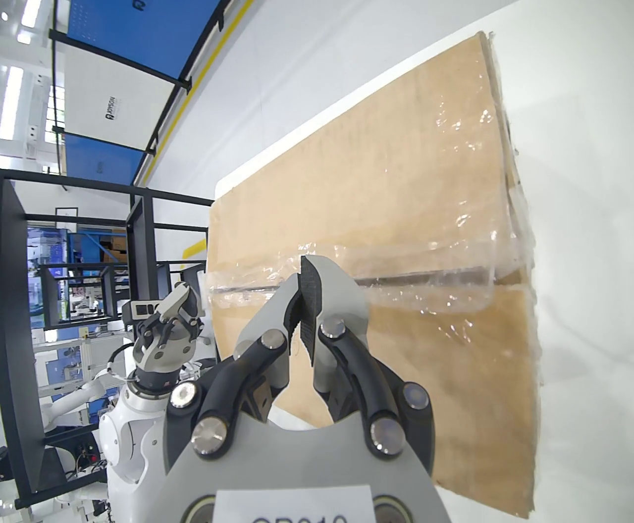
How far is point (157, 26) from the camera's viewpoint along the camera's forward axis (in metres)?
1.639

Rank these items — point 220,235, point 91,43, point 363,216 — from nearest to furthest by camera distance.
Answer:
point 363,216
point 220,235
point 91,43

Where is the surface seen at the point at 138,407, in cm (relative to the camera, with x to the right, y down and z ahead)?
(-22.6, 18.9, 30.9)

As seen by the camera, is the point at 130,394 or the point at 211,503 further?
the point at 130,394

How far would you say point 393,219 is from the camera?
14.3 cm

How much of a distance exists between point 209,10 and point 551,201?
2506mm

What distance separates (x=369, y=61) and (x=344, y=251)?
1152mm

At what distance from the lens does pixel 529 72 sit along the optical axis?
204mm

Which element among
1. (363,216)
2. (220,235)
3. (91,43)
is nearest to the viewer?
(363,216)

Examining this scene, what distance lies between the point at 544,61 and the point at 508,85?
0.034 m

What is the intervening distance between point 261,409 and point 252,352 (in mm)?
18

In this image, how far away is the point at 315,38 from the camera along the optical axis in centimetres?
112.8

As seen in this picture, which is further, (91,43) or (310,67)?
(91,43)

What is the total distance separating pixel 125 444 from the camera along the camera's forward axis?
0.993 feet

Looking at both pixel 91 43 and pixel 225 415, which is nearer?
pixel 225 415

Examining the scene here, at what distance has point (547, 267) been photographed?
208 millimetres

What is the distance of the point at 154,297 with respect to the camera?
0.678 meters

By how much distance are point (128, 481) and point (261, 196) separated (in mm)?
411

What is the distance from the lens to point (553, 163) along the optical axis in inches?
7.87

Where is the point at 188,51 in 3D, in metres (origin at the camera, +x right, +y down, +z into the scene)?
(-1.031, -1.798, 1.882)

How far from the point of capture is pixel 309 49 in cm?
115.4

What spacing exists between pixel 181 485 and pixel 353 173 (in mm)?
171

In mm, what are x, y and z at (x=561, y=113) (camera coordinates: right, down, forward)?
(227, -136, 192)
